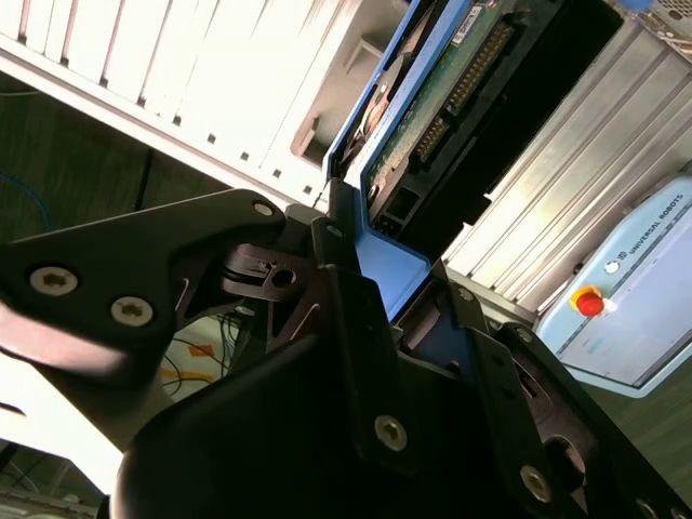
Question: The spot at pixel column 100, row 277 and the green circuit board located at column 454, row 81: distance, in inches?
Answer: Around 3.9 in, point to point.

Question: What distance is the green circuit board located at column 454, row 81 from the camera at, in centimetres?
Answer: It's 11.6 cm away.

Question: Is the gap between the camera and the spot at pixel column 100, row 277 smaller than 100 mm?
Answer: yes

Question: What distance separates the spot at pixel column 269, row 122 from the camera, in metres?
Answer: 0.460 m or so.

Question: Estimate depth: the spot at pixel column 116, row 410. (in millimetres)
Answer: About 66 mm.

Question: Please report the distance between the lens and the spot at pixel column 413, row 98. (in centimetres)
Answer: It's about 14.7 cm away.

